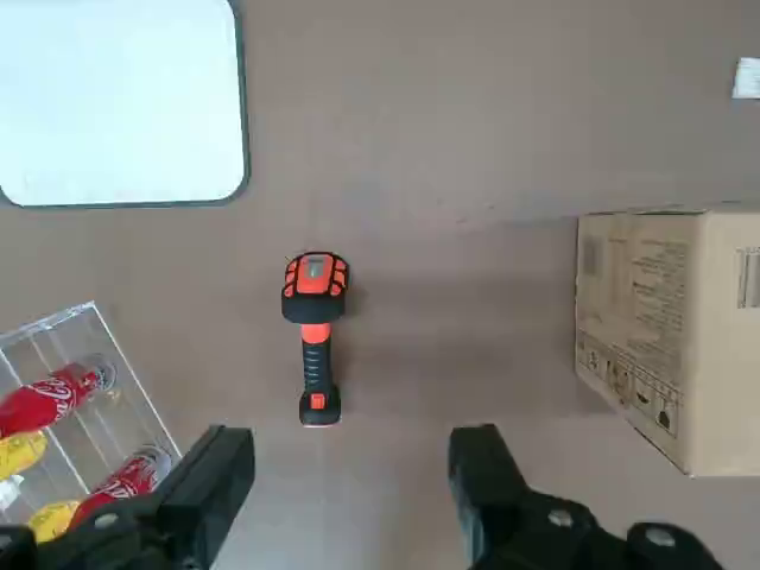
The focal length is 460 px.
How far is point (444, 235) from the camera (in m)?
0.55
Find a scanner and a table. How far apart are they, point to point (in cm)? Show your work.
Scanner: at (317, 358), depth ≈ 51.0 cm
Table: at (392, 156), depth ≈ 54.1 cm
Gap across the image ≈ 24.8 cm
Depth gap = 54.1 − 51.0 = 3.1 cm
Distance = √(gap across the image² + depth gap²) = √(24.8² + 3.1²) = 25.0 cm
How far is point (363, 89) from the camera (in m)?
0.53
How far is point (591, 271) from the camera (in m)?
0.51
